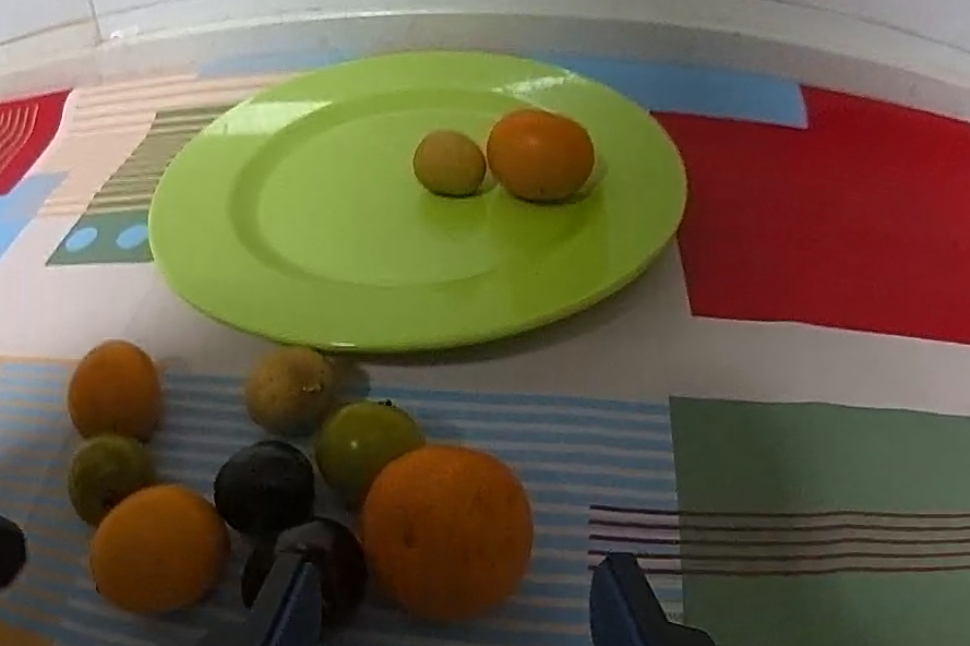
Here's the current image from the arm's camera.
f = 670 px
**Which is wider in real life, the small yellowish fruit seen at 447,163 or the largest?
a: the largest
b: the small yellowish fruit**
a

**In image coordinates, must the largest move up or down to reach the small yellowish fruit seen at 447,163?
a: up
b: down**
a

**Is the green plate seen at 314,249 at a smaller or larger distance from the camera than the largest? Select closer or farther.
a: farther
b: closer**
a

**Against the small yellowish fruit seen at 447,163, is the largest farther from or nearer to the camera? Select farther or closer.
a: farther
b: closer**
b

**Determine whether the largest is down or up from the tan fruit seen at 288,387 in the image.
a: down
b: up**
a

**To bring the green plate seen at 314,249 over to the largest, does the robot need to move it down or up in the image?
a: down
b: up**
a

**Which direction, right or left, would a robot push the largest to get it to the tan fruit seen at 288,387?
a: right
b: left**
b

